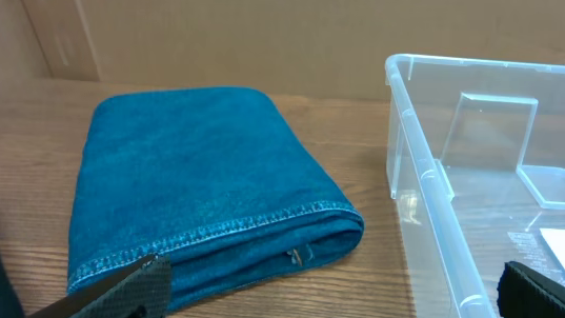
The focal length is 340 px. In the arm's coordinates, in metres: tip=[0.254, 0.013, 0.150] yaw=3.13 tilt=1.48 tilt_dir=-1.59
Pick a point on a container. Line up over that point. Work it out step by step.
Container: at (527, 159)
Where the gripper would land: below the picture
Error right in the picture ≈ 0.258 m
Error up in the picture ≈ 0.302 m
Picture right, in the arm's axes = (cos(yaw), sin(yaw)) = (cos(3.13), sin(3.13)) = (-1.000, 0.012)
Picture up, in the arm's axes = (-sin(yaw), cos(yaw)) = (-0.012, -1.000)
Move = error right × picture right + error up × picture up = 0.258 × (-1.000, 0.012) + 0.302 × (-0.012, -1.000) = (-0.262, -0.299) m
Target = tip + move = (0.254, 0.013) + (-0.262, -0.299) = (-0.008, -0.286) m
Distance to move = √((-0.262)² + (-0.299)²) = 0.398 m
Lined up before moving (within 0.02 m)? 0.398 ≥ 0.02, so no
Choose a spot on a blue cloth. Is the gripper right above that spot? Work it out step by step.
Blue cloth: at (204, 190)
Where the gripper would land: below the picture
Error right in the picture ≈ -0.099 m
Error up in the picture ≈ 0.161 m
Picture right, in the arm's axes = (cos(yaw), sin(yaw)) = (cos(3.13), sin(3.13)) = (-1.000, 0.012)
Picture up, in the arm's axes = (-sin(yaw), cos(yaw)) = (-0.012, -1.000)
Move = error right × picture right + error up × picture up = -0.099 × (-1.000, 0.012) + 0.161 × (-0.012, -1.000) = (0.097, -0.162) m
Target = tip + move = (0.254, 0.013) + (0.097, -0.162) = (0.351, -0.149) m
Distance to move = √(0.097² + (-0.162)²) = 0.189 m
Lined up (within 0.02 m)? 0.189 ≥ 0.02, so no
